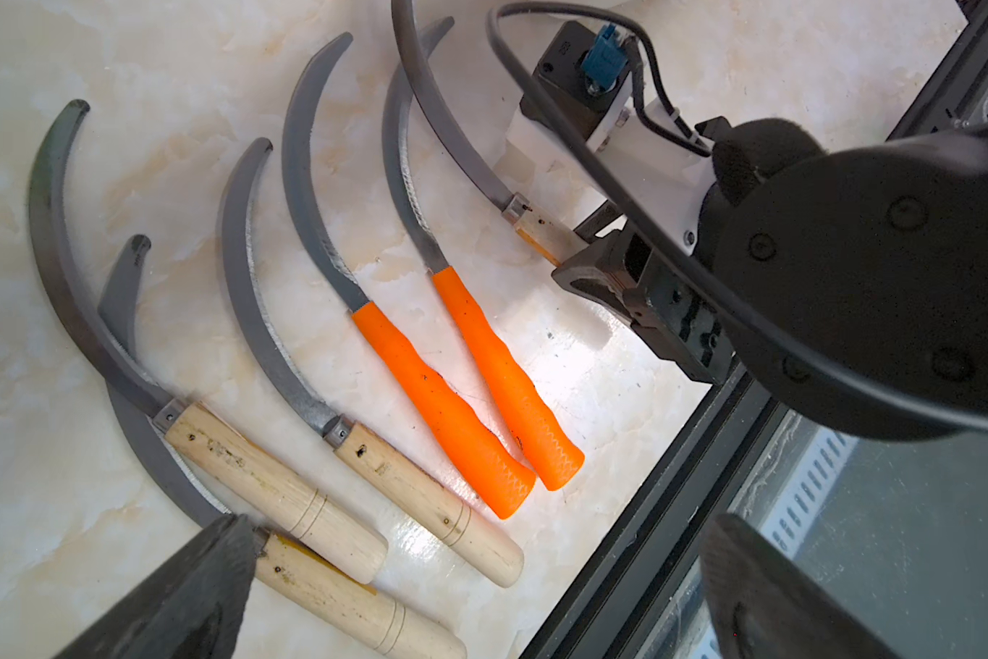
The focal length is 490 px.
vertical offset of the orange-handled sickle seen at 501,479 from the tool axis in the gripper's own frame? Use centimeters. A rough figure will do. down by 14 cm
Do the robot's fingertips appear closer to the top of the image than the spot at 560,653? yes
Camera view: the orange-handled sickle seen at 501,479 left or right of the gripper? right
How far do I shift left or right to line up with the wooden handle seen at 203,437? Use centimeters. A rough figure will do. left by 13 cm
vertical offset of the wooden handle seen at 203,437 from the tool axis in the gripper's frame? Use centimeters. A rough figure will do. down by 9 cm
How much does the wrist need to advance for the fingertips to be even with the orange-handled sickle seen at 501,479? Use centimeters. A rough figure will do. 14 cm
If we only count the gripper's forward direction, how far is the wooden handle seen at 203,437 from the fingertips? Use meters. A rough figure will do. 0.12 m
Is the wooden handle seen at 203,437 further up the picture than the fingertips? yes
